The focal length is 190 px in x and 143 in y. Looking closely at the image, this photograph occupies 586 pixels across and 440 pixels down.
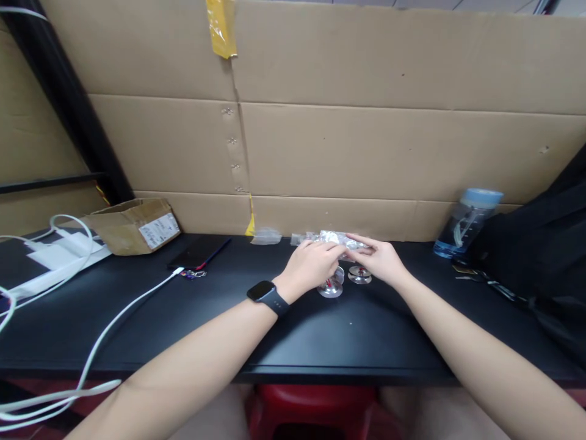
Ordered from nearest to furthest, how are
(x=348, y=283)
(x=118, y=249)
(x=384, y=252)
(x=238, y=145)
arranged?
1. (x=384, y=252)
2. (x=348, y=283)
3. (x=238, y=145)
4. (x=118, y=249)

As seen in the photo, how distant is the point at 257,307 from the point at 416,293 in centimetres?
24.9

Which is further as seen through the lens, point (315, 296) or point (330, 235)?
point (330, 235)

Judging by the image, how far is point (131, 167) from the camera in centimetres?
53.2

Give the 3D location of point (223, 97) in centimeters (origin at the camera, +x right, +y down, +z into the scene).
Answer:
(-14.1, -33.7, 41.0)

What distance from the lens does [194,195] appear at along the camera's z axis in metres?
0.555

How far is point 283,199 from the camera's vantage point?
0.546 metres

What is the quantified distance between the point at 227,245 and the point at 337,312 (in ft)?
1.193

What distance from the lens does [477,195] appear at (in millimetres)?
397

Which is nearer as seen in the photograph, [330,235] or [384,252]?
[384,252]

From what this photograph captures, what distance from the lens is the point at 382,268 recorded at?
0.334 meters

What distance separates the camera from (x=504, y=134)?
1.268ft

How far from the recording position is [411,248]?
552 millimetres

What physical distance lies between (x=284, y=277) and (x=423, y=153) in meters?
0.490

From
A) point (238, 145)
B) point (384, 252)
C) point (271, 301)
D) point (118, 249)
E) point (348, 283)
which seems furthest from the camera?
point (118, 249)

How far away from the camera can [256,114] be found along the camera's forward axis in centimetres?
42.0

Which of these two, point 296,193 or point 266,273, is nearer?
point 266,273

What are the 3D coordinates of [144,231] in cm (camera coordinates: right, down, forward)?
(-34.9, 3.6, 50.0)

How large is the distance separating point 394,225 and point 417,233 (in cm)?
9.3

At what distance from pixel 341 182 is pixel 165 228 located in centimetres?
50.1

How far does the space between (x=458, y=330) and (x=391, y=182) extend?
41.0 cm

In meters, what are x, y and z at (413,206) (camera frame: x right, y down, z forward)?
(0.344, -0.049, 0.510)

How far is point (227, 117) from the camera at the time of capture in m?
0.426
